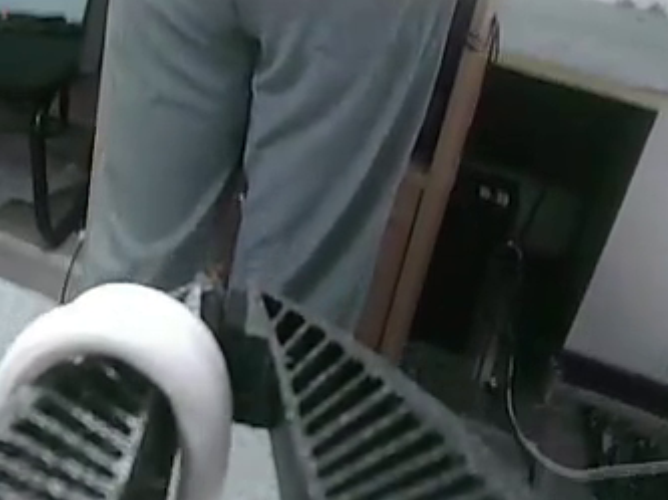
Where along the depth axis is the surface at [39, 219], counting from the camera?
It's 71.0 inches away.
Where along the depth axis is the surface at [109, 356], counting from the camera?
It's 4.4 inches away.
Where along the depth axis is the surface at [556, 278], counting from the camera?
It's 64.2 inches away.
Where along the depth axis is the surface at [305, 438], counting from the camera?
It's 4.1 inches away.
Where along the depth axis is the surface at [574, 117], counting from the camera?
It's 57.3 inches away.
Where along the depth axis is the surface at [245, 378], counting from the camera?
It's 4.9 inches away.
